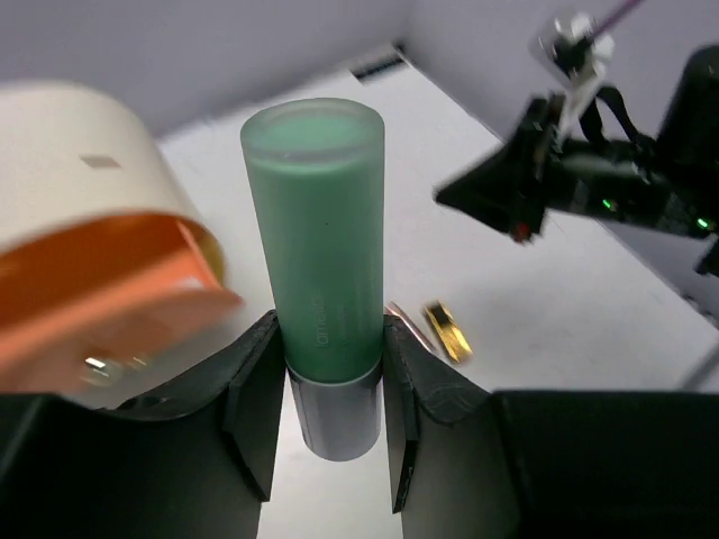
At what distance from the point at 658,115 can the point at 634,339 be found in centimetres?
29.6

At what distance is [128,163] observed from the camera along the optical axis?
1.168 ft

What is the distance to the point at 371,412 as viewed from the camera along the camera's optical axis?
14.4 centimetres

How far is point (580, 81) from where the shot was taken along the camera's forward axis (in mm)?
280

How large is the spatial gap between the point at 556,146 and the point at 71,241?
36.6cm

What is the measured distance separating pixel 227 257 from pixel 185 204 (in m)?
0.22

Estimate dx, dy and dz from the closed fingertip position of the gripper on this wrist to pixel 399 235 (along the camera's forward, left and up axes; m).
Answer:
(0.475, -0.073, 0.071)

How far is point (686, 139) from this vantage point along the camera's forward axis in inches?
10.30

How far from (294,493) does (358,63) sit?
71.9cm

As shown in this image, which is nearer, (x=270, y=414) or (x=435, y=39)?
(x=270, y=414)

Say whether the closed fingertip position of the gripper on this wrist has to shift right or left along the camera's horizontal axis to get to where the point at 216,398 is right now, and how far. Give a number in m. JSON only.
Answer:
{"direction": "left", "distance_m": 0.018}

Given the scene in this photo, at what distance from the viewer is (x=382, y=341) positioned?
0.13m

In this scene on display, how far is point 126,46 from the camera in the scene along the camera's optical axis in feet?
1.83

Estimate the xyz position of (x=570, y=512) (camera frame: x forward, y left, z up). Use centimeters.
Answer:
(2.9, -1.5, -1.6)

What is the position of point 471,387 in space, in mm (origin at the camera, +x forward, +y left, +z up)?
(84, -23, -22)

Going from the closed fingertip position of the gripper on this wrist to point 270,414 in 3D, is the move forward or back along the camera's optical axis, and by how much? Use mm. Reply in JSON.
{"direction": "back", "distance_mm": 35}

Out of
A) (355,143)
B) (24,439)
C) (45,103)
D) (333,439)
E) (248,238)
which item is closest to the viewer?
(24,439)

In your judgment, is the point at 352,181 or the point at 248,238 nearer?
the point at 352,181

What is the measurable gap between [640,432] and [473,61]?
853 millimetres

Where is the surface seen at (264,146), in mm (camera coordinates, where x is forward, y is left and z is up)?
(92, 18, 27)

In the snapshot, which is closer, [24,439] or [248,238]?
[24,439]

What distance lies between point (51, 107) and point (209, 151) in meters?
0.32

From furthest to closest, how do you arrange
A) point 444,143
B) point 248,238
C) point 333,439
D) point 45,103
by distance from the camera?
1. point 444,143
2. point 248,238
3. point 45,103
4. point 333,439

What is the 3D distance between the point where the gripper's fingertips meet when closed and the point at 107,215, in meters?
0.24

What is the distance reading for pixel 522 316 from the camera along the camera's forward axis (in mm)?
576

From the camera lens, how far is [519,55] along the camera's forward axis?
690 mm

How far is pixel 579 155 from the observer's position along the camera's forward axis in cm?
30.9
